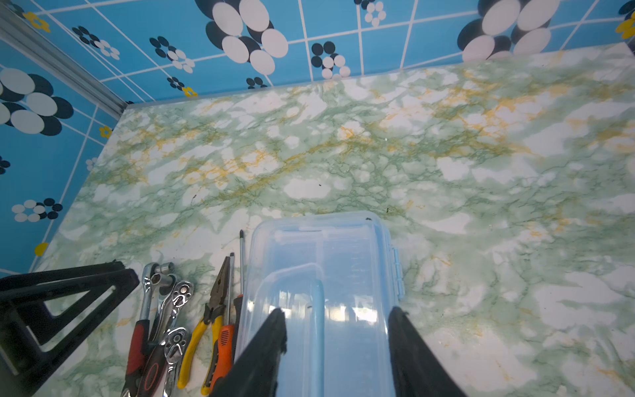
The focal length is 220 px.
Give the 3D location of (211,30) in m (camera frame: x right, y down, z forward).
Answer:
(-0.254, -0.312, 0.453)

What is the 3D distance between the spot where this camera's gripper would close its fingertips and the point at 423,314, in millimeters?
238

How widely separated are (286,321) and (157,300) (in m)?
0.268

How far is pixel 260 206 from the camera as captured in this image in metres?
0.394

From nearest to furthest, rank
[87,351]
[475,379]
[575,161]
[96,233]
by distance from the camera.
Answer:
[475,379], [575,161], [87,351], [96,233]

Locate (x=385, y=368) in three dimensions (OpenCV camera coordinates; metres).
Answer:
(0.047, 0.155, 0.208)

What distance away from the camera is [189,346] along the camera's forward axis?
31.0 centimetres

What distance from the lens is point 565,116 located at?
1.148 feet

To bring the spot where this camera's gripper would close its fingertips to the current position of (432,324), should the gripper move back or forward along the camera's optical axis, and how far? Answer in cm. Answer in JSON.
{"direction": "forward", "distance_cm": 18.2}

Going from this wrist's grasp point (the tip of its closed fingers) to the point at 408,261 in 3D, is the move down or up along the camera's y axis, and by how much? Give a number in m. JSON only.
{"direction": "down", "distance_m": 0.039}

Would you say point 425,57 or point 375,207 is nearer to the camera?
point 375,207

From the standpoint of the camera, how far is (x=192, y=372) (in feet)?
1.013

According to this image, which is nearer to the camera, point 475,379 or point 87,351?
point 475,379

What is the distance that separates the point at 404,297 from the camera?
293mm

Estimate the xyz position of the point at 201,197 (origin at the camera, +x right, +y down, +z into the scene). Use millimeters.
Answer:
(-259, 8, 429)

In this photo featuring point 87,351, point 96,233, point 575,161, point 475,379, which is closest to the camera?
point 475,379

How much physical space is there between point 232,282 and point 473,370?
338mm

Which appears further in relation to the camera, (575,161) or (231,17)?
(231,17)

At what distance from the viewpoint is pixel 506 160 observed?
0.341 metres

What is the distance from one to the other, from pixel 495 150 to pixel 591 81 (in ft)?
0.675

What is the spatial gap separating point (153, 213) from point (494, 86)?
68.0 cm

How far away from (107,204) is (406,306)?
0.617m

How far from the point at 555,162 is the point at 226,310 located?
1.728ft

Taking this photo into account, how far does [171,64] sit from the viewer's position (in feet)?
1.721

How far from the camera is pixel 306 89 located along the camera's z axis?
0.492 metres

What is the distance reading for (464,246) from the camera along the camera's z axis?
30.4cm

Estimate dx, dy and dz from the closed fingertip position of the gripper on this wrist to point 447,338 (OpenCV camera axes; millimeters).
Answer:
(136, 115, 173)
